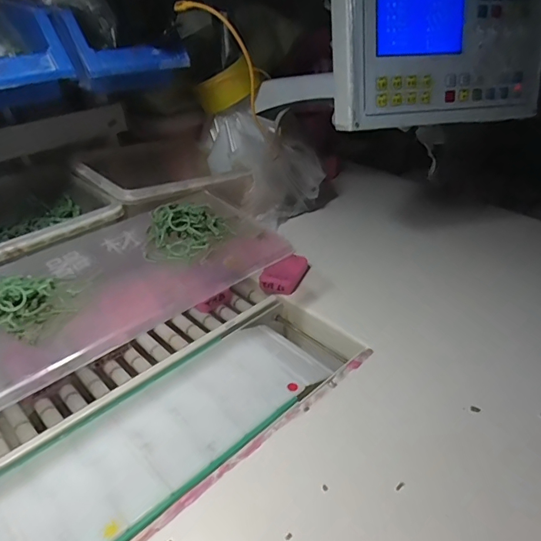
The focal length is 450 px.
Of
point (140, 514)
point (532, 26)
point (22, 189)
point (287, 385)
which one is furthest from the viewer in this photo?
point (22, 189)

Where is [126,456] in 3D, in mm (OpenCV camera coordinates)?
(-121, 158, 395)

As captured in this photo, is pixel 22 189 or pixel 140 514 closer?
pixel 140 514

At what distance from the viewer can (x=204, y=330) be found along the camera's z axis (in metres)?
0.542

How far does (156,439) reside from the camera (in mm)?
406

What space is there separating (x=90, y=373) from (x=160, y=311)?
0.098 metres

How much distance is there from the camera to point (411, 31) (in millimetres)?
483

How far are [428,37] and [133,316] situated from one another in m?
0.450

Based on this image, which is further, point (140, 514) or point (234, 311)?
point (234, 311)

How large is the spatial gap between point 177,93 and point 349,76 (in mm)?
281

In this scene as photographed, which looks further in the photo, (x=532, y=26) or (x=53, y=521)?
(x=532, y=26)

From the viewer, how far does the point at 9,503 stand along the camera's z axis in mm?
364

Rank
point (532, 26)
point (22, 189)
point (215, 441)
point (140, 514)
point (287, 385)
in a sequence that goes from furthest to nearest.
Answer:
point (22, 189)
point (532, 26)
point (287, 385)
point (215, 441)
point (140, 514)

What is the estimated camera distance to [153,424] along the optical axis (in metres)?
0.419

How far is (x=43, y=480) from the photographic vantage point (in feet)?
1.240

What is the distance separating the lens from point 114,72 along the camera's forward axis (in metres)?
0.493

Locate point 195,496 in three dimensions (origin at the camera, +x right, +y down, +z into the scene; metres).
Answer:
(-0.060, 0.183, 0.373)

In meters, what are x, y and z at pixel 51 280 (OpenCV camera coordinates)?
(-0.203, 0.010, 0.438)

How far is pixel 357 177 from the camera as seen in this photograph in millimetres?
927

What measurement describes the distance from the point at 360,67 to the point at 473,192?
0.424 m

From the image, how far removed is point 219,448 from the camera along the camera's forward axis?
1.300 ft

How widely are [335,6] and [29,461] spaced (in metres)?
0.529

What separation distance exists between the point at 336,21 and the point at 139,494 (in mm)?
497
